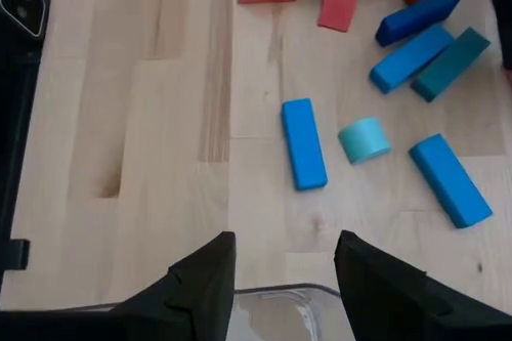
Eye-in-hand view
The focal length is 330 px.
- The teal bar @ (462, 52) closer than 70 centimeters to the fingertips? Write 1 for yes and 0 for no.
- 1
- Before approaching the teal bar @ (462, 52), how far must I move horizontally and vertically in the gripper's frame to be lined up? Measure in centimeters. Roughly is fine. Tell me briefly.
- You'd move 16 centimeters right and 6 centimeters up.
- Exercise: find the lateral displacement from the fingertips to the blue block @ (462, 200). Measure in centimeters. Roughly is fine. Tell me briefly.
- Maybe 15 centimeters right.
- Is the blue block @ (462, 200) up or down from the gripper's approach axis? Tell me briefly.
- The gripper should go down.
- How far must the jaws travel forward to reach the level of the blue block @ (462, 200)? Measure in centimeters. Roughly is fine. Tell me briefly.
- Roughly 14 centimeters ahead of the tips.
